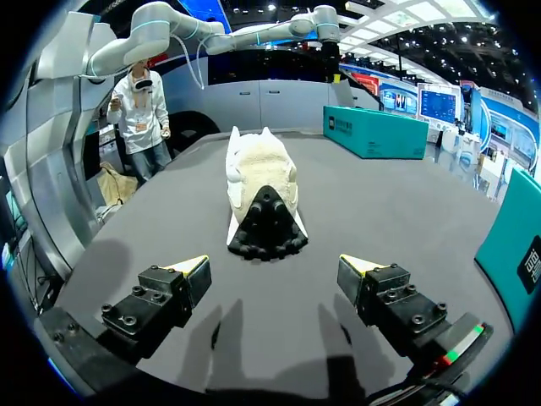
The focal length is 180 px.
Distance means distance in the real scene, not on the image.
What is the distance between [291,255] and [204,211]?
16.1 centimetres

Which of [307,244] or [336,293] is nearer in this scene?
[336,293]

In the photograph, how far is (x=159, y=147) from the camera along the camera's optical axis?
1.258 meters

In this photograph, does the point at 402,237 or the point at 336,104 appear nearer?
the point at 402,237

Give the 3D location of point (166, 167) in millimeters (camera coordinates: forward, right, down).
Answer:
(499, -346, -90)

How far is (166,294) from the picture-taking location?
61 mm

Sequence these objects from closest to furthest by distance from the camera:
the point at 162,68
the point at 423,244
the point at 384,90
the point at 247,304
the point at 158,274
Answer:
the point at 158,274, the point at 247,304, the point at 423,244, the point at 162,68, the point at 384,90

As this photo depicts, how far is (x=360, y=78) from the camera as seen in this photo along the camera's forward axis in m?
3.881

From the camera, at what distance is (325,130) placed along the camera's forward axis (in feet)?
2.445

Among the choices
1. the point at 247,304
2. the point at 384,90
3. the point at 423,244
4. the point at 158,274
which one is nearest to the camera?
the point at 158,274

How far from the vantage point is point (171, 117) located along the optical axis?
2234 mm

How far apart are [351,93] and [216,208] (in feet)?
2.765

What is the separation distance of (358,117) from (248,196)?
1.515 feet

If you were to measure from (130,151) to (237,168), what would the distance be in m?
1.503

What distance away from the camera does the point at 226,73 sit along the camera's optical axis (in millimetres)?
2161

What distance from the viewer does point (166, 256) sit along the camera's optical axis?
0.609 ft

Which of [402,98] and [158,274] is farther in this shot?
[402,98]

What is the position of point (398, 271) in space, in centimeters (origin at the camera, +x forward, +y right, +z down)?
(6.9, 6.3, 3.9)

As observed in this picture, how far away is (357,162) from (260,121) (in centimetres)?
228.8

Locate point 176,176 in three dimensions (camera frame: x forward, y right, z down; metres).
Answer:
(0.421, -0.259, -0.049)

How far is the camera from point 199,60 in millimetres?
1995

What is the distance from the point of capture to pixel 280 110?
2421mm

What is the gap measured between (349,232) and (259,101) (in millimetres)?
2552
